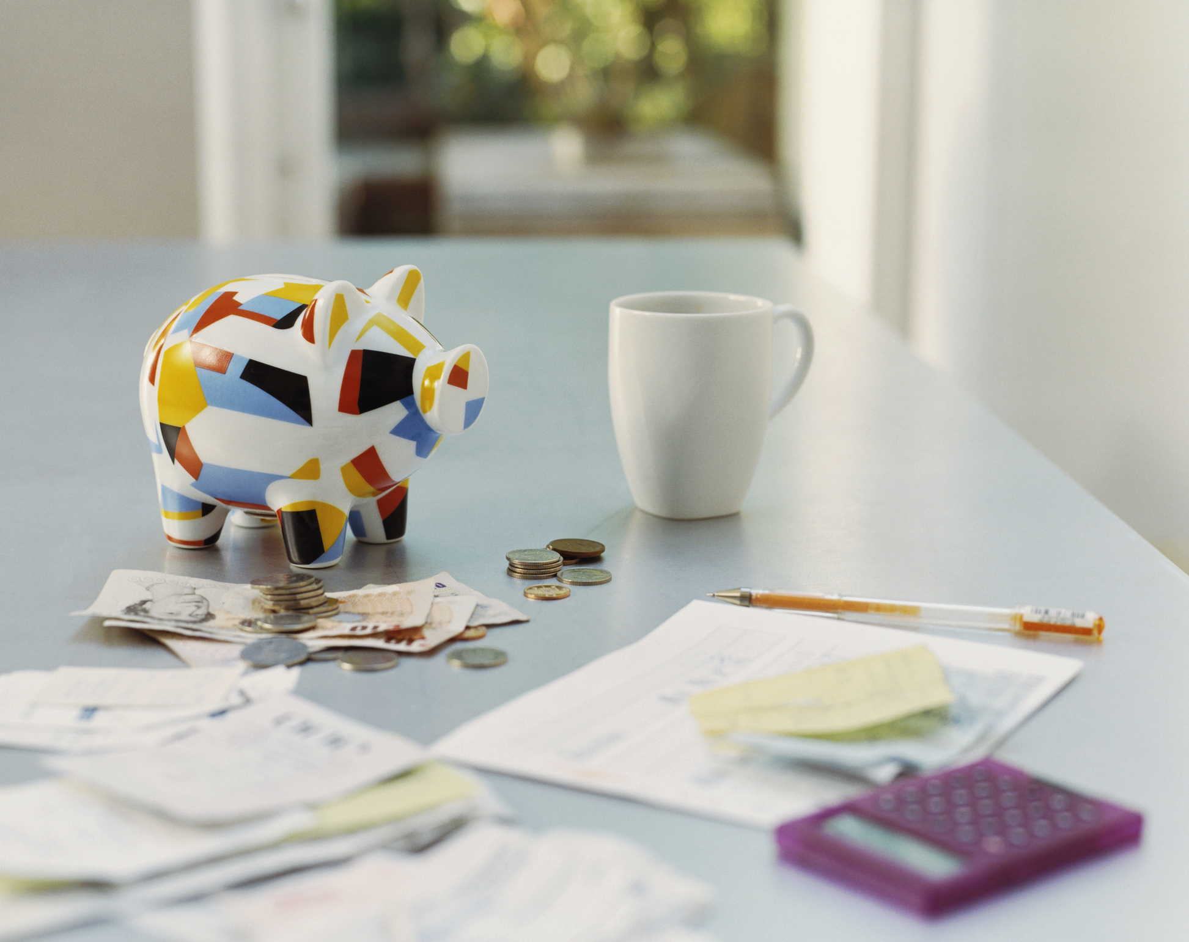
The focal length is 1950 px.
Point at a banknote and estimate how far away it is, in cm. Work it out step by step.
Position in the image: (321, 638)
Edges: (104, 624), (464, 627)
Apparent size = sqrt((464 - 104)^2 + (627 - 624)^2) = 360 px
Actual size ≈ 13.1 cm
Depth = focal length * actual size / apparent size = 1950 * 13.1 / 360 = 71.0 cm
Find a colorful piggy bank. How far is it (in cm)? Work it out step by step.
Position in the image: (300, 407)
Edges: (152, 446), (485, 363)
Apparent size = sqrt((485 - 152)^2 + (446 - 363)^2) = 343 px
Actual size ≈ 13.5 cm
Depth = focal length * actual size / apparent size = 1950 * 13.5 / 343 = 76.7 cm
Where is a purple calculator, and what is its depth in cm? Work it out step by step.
Position in the image: (955, 834)
Edges: (780, 852), (1141, 820)
Apparent size = sqrt((1141 - 780)^2 + (852 - 820)^2) = 362 px
Actual size ≈ 10.5 cm
Depth = focal length * actual size / apparent size = 1950 * 10.5 / 362 = 56.6 cm
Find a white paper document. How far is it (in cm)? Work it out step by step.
Position in the image: (664, 734)
Edges: (435, 749), (1078, 663)
Apparent size = sqrt((1078 - 435)^2 + (749 - 663)^2) = 649 px
Actual size ≈ 21.6 cm
Depth = focal length * actual size / apparent size = 1950 * 21.6 / 649 = 64.9 cm
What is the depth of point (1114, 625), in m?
0.731
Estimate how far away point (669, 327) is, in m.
0.822
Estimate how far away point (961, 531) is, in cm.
84.2
